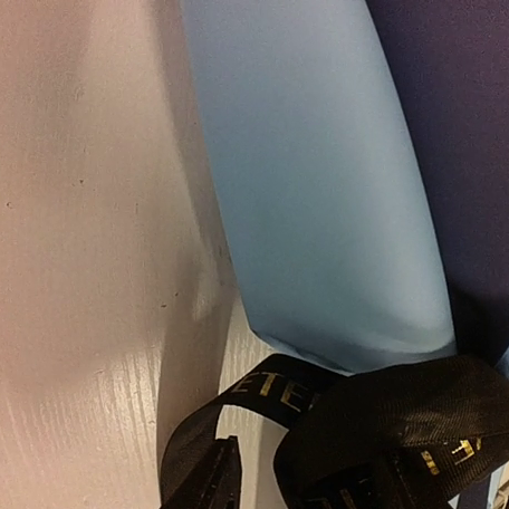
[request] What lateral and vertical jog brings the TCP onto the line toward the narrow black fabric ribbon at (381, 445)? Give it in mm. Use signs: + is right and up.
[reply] 16, 15
